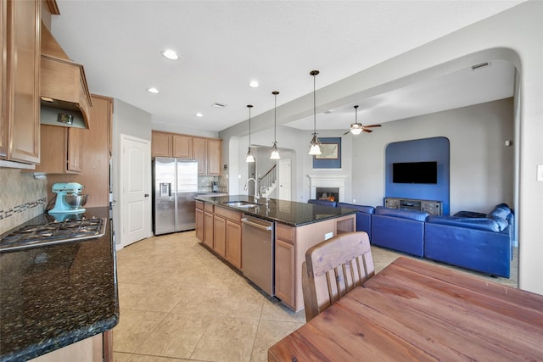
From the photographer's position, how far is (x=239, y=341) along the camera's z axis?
1679 mm

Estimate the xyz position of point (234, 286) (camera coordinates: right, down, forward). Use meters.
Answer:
(-0.43, 1.24, 2.47)

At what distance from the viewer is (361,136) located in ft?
21.3

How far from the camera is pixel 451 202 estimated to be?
195 inches

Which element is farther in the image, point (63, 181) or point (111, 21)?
point (63, 181)

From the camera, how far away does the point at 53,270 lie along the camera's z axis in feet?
2.92

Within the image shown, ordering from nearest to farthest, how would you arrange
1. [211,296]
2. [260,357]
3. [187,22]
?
1. [260,357]
2. [187,22]
3. [211,296]

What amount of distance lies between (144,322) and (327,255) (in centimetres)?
191

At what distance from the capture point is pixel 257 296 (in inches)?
90.4

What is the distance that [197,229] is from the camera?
3.91m

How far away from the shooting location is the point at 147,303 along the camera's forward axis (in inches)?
84.7

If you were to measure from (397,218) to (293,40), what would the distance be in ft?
9.86

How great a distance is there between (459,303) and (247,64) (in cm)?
268

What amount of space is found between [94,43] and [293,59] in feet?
6.63

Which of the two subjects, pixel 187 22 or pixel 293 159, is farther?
pixel 293 159

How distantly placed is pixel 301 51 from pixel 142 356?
3003mm

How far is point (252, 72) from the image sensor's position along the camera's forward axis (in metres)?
2.69

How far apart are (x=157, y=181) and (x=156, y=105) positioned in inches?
61.1

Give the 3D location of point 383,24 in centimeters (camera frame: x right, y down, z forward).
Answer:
(97, -136, 184)

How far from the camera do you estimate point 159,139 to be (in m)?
4.73

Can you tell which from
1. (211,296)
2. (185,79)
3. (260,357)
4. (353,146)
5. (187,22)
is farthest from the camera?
(353,146)

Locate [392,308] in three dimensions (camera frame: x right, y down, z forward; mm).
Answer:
(461, 485, 807)

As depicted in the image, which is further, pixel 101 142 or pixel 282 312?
pixel 101 142
